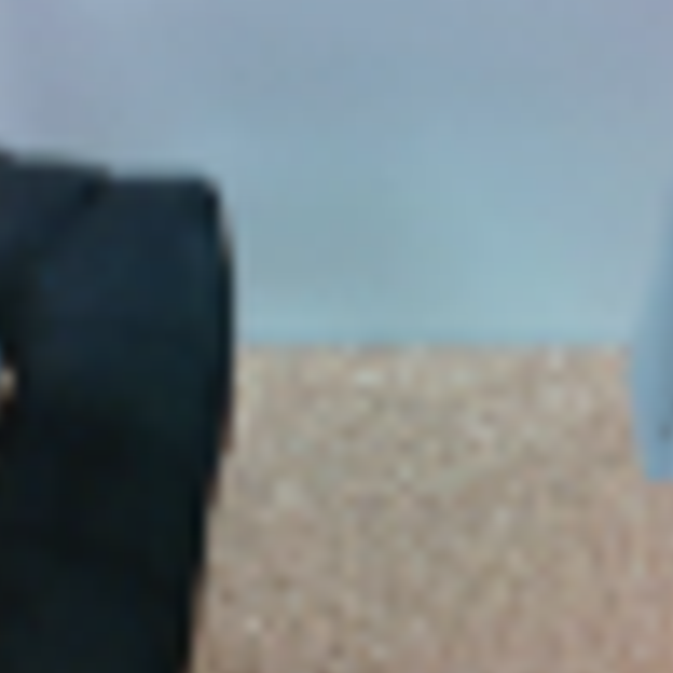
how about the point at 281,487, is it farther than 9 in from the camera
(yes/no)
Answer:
yes
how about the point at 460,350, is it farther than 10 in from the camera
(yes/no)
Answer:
yes
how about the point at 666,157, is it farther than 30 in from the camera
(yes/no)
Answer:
no
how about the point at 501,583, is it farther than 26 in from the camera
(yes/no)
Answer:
no
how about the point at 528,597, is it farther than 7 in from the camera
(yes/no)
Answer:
yes
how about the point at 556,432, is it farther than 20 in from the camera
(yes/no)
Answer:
no
